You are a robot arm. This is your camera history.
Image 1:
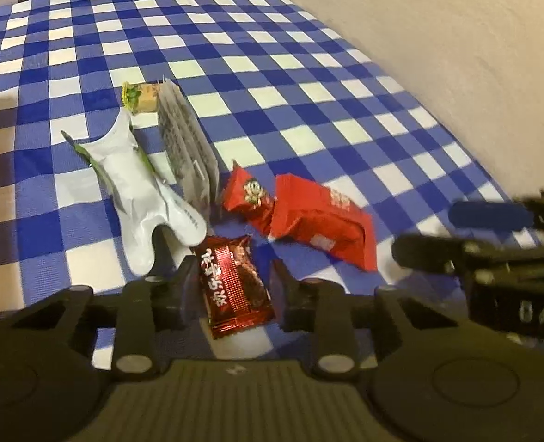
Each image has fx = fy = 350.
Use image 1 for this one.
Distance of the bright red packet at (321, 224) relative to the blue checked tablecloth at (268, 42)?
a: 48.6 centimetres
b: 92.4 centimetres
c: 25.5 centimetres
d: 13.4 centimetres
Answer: c
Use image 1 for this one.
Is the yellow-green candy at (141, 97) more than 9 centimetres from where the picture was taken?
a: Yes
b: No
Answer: a
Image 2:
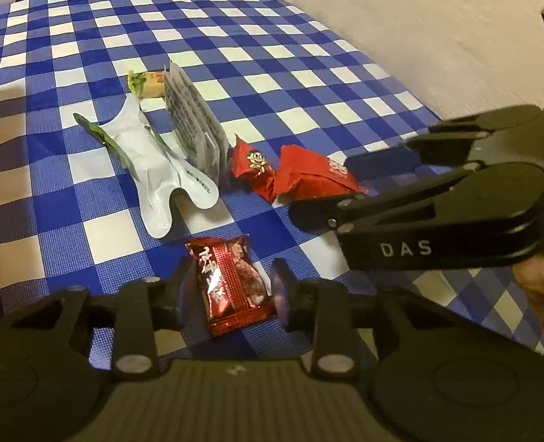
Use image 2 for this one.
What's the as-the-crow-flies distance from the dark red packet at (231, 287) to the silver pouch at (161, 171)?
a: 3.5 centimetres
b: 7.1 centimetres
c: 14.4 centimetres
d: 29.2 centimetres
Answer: b
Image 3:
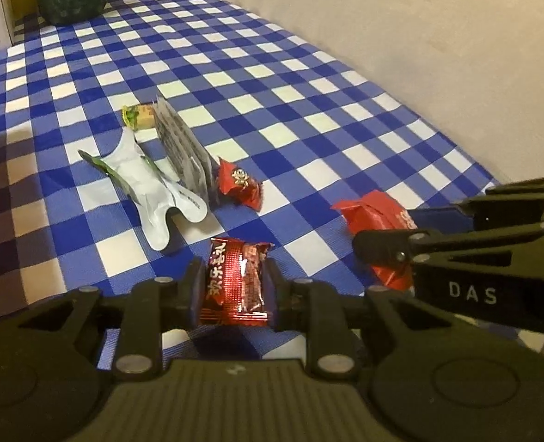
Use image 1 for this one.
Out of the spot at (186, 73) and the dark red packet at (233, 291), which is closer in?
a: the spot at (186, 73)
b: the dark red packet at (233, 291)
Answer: b
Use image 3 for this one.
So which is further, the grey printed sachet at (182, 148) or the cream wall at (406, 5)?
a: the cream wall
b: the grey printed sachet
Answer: a
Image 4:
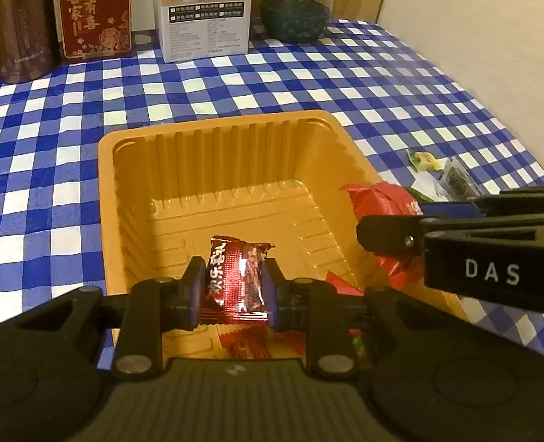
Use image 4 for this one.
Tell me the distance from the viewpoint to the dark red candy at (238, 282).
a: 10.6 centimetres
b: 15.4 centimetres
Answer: b
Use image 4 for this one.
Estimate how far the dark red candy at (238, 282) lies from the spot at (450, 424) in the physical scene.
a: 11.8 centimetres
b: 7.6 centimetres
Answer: a
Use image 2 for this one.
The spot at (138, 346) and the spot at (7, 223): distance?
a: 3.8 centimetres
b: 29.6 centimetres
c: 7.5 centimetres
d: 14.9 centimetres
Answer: d
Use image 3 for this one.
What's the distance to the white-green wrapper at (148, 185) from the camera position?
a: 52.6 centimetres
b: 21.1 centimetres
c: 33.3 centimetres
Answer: b
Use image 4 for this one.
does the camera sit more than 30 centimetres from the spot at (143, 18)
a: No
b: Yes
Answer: b
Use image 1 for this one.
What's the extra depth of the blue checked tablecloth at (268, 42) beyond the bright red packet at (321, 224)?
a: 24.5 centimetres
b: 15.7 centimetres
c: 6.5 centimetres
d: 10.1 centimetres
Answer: b
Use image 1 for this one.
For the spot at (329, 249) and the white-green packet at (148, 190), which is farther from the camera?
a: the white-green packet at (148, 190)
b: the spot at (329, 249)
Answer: b
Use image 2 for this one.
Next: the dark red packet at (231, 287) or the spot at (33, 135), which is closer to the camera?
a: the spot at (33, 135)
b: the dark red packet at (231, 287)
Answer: b
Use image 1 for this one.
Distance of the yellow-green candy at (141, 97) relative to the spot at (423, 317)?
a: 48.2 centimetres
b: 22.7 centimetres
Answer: b
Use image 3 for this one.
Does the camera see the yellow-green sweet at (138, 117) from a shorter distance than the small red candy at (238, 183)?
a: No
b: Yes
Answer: a
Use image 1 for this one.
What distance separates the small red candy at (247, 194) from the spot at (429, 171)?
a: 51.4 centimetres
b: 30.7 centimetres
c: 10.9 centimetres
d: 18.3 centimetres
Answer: d
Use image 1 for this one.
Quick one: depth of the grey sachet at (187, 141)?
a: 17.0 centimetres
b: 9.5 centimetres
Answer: a
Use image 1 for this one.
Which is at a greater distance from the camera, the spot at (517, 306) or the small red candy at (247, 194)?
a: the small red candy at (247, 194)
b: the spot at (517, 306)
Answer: a
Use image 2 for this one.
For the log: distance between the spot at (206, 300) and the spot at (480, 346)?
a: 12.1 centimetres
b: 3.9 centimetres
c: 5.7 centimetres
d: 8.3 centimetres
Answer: a
